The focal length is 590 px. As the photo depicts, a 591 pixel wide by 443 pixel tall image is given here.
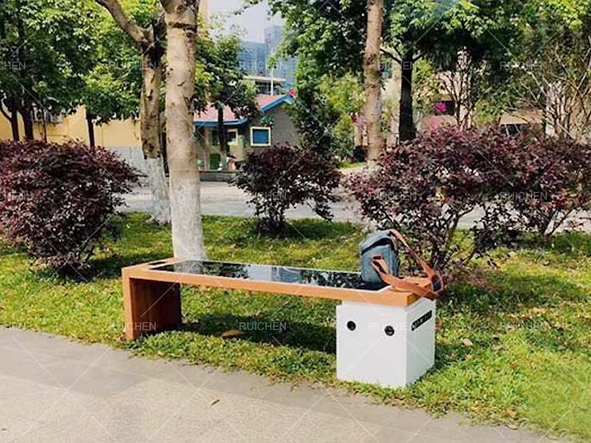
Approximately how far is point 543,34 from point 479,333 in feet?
34.8

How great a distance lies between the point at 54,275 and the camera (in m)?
6.18

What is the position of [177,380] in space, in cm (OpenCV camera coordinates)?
(-71, 95, 356)

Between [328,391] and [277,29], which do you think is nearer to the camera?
[328,391]

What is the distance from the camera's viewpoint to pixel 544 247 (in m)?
7.16

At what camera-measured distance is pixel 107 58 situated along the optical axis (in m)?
17.3

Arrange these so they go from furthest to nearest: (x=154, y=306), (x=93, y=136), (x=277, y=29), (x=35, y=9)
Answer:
(x=93, y=136) → (x=277, y=29) → (x=35, y=9) → (x=154, y=306)

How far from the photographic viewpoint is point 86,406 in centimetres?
323

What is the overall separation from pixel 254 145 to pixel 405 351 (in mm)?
27158

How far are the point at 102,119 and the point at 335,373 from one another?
20.0 m

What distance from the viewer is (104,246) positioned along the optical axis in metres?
6.53

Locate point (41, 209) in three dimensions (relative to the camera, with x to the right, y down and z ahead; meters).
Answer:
(-2.40, -0.11, 5.61)

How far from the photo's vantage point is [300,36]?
1252 centimetres

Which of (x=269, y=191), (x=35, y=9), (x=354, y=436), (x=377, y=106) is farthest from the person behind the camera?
(x=35, y=9)

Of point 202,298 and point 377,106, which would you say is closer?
point 202,298

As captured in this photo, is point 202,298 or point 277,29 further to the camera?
point 277,29

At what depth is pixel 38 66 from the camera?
12141mm

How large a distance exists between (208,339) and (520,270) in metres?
3.61

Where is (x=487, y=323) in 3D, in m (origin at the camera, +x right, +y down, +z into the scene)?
(1.45, 0.77, 4.44)

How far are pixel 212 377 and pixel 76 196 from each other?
2881 mm

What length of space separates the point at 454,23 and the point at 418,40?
1095 millimetres

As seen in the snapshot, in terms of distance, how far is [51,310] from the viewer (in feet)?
16.6

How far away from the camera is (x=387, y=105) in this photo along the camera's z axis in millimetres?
23568
